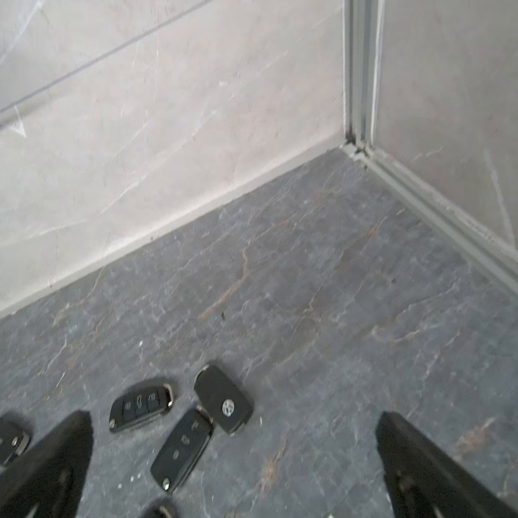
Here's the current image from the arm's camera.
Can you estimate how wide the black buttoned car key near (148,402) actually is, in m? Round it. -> 0.04 meters.
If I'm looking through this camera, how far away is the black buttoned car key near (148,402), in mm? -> 303 millimeters.
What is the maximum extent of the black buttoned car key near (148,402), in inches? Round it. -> 3 inches.
